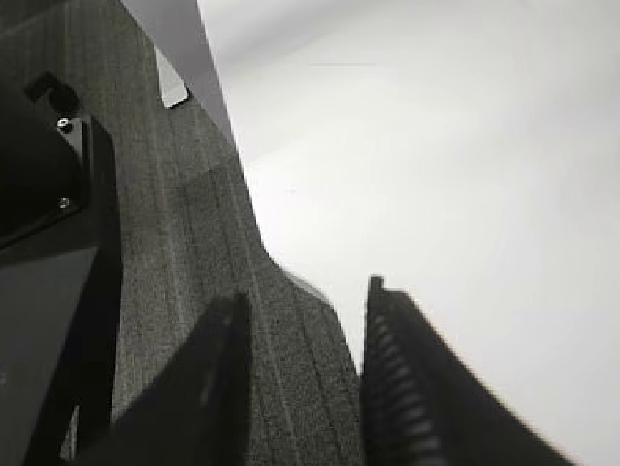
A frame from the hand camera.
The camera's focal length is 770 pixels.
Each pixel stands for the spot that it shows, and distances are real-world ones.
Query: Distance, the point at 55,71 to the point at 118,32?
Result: 20.5 centimetres
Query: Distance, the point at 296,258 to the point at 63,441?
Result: 14.1 centimetres
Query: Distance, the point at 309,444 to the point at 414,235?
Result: 81.8 centimetres
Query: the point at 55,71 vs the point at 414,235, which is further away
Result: The point at 55,71
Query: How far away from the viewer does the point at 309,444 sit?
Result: 113.4 centimetres
